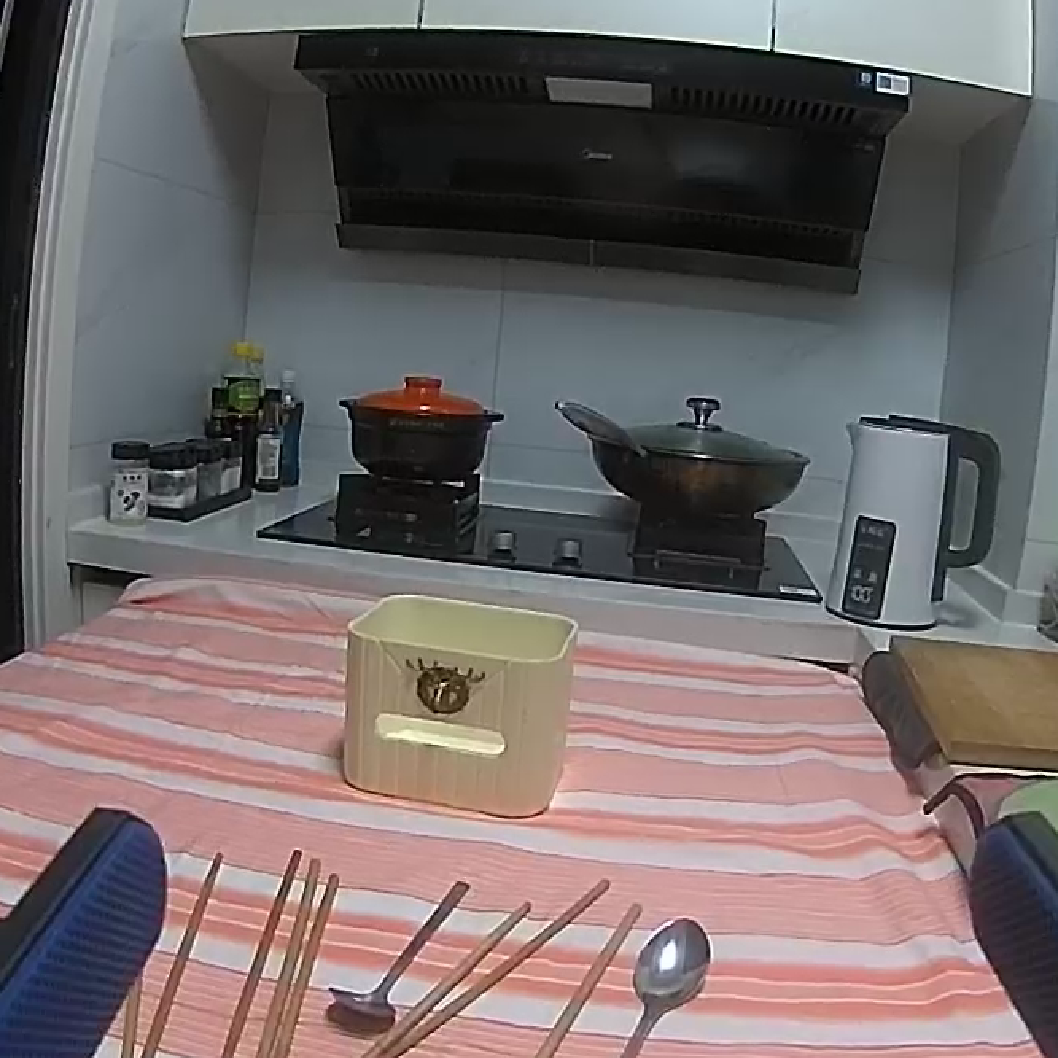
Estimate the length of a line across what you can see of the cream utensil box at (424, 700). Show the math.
True size ~ 17.1 cm
Edges: (344, 691), (570, 718)
Size in the image = sqrt((570 - 344)**2 + (718 - 691)**2) = 228 px
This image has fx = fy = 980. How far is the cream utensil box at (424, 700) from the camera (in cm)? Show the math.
Depth = focal length * true size / size in the image = 980 * 17.1 / 228 = 73.5 cm
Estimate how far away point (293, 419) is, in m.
1.72
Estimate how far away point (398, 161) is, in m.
1.51
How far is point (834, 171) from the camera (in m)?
1.43
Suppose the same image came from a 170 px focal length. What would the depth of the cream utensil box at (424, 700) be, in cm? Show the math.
Depth = focal length * true size / size in the image = 170 * 17.1 / 228 = 12.8 cm
